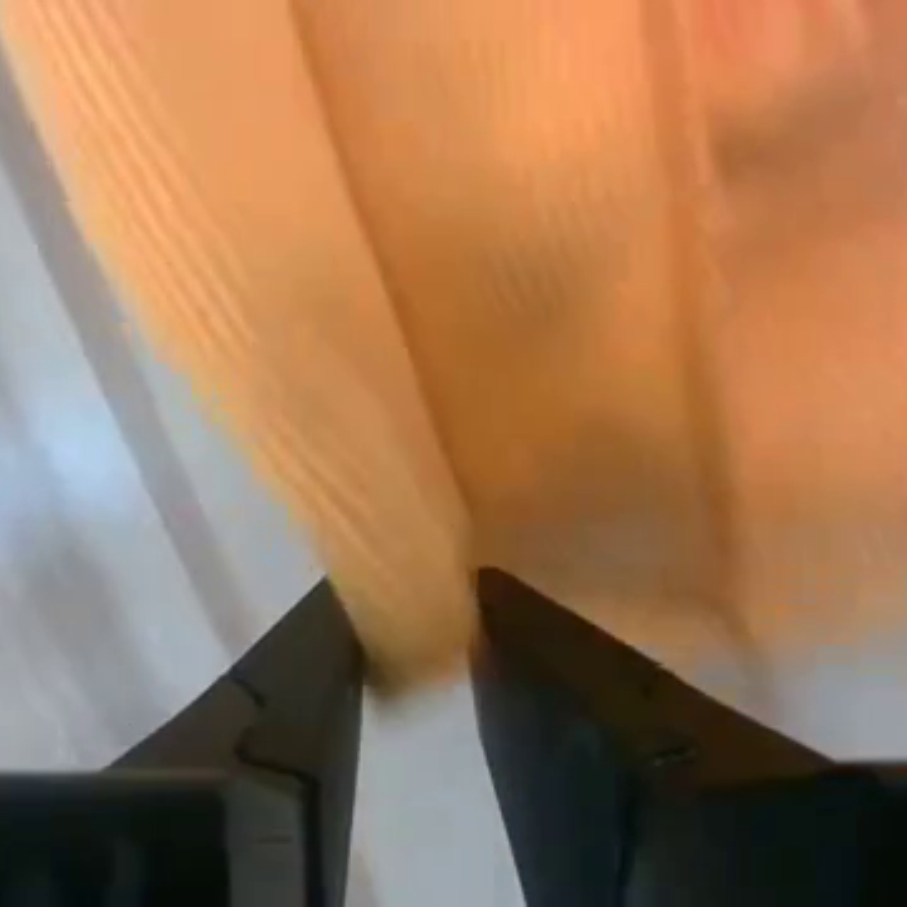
right shift needed to reach the orange towel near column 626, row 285? yes
Operator here: in the gripper camera, should I jog up or down to aim at the orange towel? up
What advance is still needed to bring the fingertips level with the orange towel? Measure in cm. 1.1
